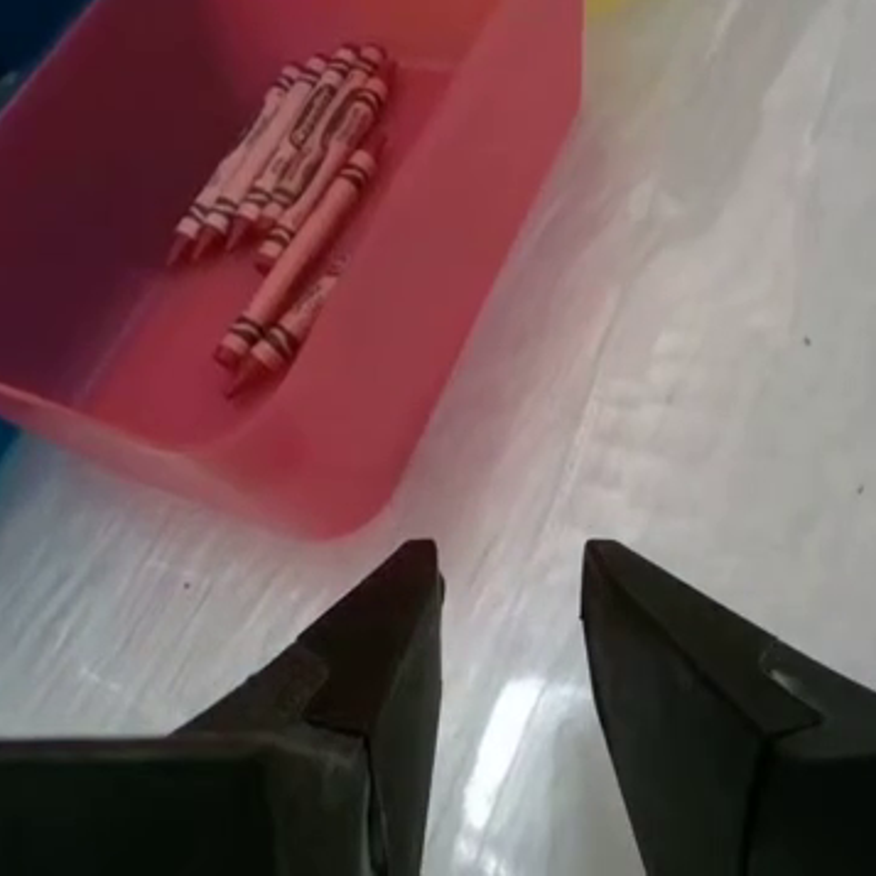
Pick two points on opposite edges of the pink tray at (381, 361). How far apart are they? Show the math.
Physical span ≈ 13.4 cm
Edges: (30, 78), (485, 300)
Span in pixels = √((485 − 30)² + (300 − 78)²) = 506 px
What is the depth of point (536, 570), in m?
0.181
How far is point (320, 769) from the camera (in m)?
0.046
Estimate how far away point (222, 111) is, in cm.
27.4
